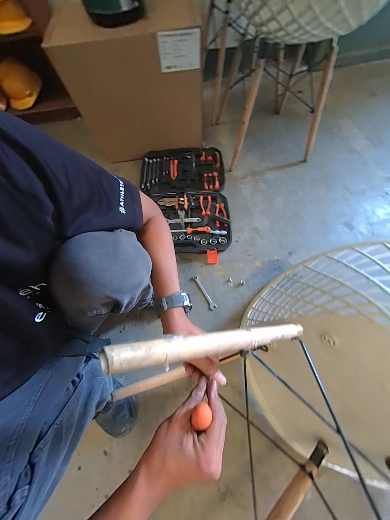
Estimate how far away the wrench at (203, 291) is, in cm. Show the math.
Edges: (192, 277), (214, 309)
Real span parallel to the image plane ~ 16.3 cm
Span in the image = sqrt((214 - 192)**2 + (309 - 277)**2) = 39 px
Focal length ~ 170 px
Distance from the camera = focal length * real span / span in the image = 170 * 16.3 / 39 = 71.1 cm
